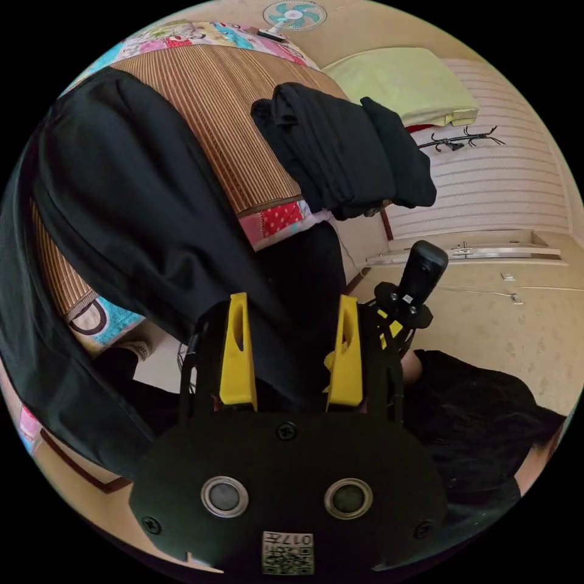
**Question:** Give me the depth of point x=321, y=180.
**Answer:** 12.4 inches.

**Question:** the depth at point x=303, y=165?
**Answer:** 12.5 inches.

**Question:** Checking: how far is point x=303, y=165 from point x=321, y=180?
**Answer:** 2.3 inches.

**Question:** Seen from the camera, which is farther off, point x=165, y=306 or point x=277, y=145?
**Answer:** Point x=277, y=145.

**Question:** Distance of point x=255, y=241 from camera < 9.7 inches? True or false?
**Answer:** False.

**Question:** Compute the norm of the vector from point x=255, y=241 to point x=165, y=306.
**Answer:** 7.7 inches.

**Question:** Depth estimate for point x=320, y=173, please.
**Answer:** 11.9 inches.

